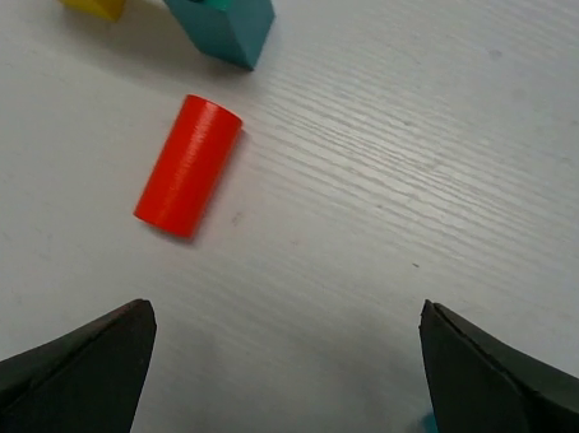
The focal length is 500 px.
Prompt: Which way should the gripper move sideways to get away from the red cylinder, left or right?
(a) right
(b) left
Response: (a) right

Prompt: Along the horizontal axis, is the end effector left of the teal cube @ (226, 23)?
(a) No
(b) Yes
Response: (a) No

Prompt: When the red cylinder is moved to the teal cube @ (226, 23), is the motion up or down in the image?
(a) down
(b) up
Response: (b) up

